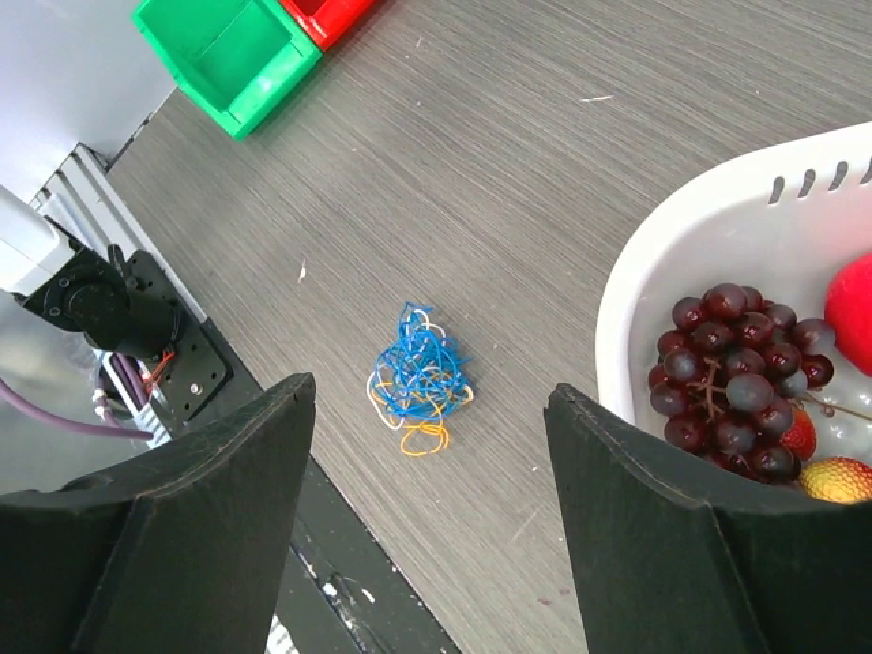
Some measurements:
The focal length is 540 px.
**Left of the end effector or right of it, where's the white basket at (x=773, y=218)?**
right

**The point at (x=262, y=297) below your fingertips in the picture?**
no

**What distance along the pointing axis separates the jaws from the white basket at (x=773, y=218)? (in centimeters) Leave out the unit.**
12.1

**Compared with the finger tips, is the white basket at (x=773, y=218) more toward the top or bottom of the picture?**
top

